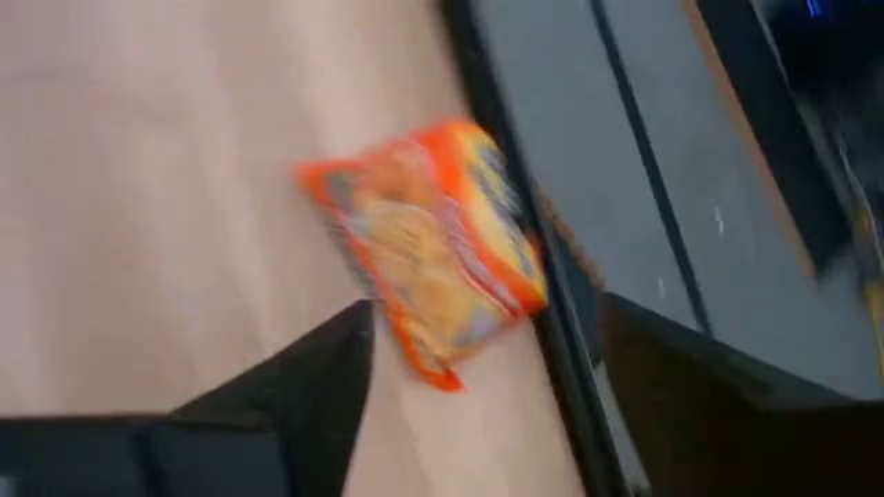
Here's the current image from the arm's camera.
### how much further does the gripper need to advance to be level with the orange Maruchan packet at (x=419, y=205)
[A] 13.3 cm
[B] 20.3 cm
A

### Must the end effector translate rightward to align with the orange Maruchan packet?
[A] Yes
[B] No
B

